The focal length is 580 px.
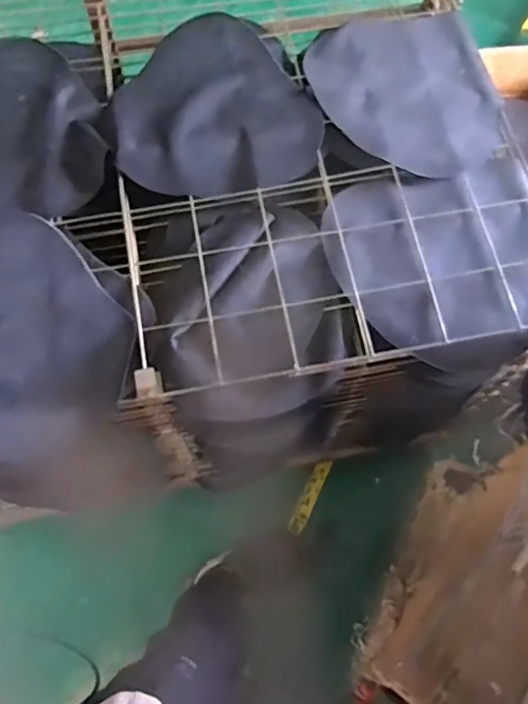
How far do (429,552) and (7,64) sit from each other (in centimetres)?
136.7

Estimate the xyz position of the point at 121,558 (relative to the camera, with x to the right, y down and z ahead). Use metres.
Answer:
(-0.329, 0.477, 1.338)

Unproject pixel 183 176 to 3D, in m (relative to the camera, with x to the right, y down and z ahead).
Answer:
(-0.119, -0.262, 0.852)

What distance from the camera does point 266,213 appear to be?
0.83 meters

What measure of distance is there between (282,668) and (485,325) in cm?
96.8

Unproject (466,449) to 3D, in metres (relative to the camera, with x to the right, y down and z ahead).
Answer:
(0.545, 0.262, 1.560)

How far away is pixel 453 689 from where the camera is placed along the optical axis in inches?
30.46

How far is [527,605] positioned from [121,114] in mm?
906

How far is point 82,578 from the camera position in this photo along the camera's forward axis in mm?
1321

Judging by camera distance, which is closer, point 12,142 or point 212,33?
point 12,142

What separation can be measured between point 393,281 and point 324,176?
199 mm

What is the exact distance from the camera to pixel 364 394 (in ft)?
3.05

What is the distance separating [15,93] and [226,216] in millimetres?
405

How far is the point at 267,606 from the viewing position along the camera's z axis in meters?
1.39

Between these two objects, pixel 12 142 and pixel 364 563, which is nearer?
pixel 12 142

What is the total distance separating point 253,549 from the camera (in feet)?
4.63

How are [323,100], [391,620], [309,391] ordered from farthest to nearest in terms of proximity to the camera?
[391,620] → [323,100] → [309,391]

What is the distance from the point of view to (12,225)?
2.650 ft

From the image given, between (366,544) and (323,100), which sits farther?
(366,544)

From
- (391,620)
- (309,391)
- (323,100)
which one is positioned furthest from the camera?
(391,620)

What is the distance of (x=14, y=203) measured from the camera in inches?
32.88

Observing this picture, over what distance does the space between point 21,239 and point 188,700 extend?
0.61 m

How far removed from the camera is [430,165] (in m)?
0.86
